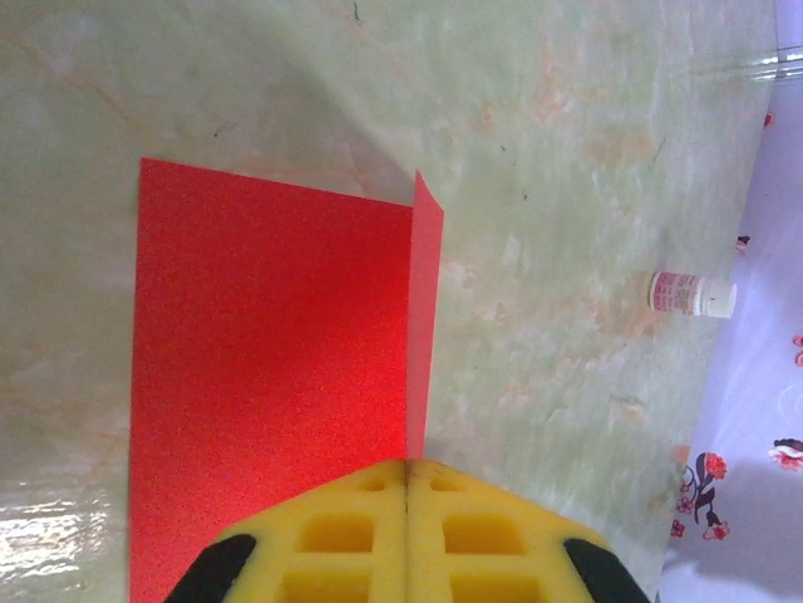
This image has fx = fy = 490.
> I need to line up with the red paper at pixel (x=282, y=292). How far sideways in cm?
The arm's lateral step to align the jaws with the red paper at pixel (x=282, y=292) is 3.2 cm to the left.
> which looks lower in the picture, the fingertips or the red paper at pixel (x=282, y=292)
The fingertips are lower in the picture.
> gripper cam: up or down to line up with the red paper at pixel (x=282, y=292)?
Judging by the wrist camera, the tool tip reaches alignment with the red paper at pixel (x=282, y=292) by moving up.
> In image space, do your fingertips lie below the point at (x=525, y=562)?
No.
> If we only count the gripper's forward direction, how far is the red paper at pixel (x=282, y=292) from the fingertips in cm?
Moving straight along its axis, the tool tip reaches the level of the red paper at pixel (x=282, y=292) after 4.3 cm.
